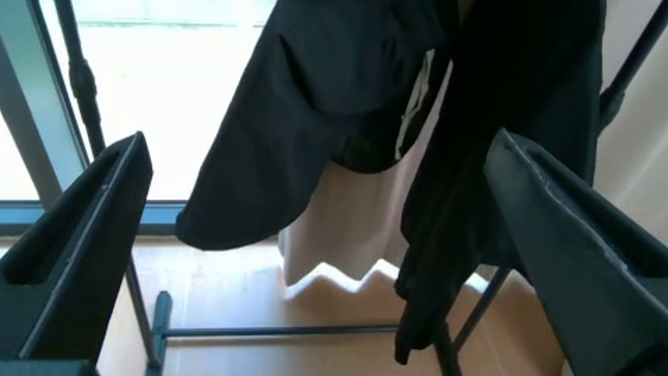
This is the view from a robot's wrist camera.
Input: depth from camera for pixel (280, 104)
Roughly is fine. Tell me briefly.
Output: 54 cm.
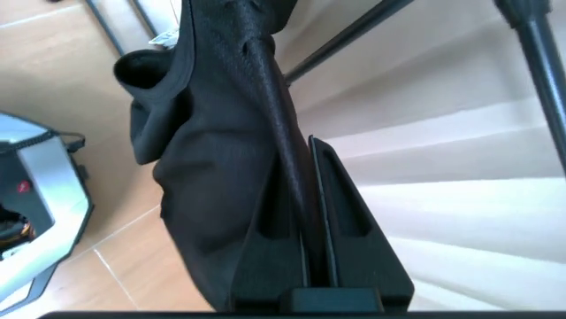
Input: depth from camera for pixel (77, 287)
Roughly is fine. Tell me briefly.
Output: 103 cm.
